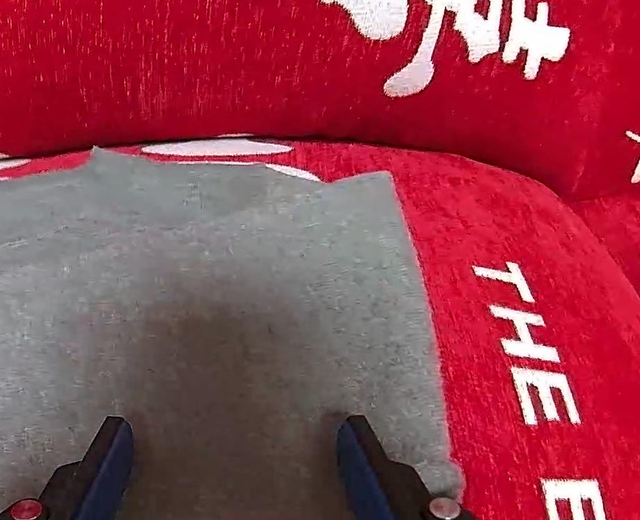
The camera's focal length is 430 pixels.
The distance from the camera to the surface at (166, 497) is 105 mm.
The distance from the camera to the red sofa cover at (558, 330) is 195 mm.
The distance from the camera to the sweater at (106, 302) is 156 mm.
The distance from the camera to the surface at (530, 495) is 127 mm.
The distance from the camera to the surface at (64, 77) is 210 mm.
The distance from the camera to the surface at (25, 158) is 261 mm.
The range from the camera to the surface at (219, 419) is 127 mm.
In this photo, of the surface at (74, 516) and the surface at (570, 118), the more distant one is the surface at (570, 118).
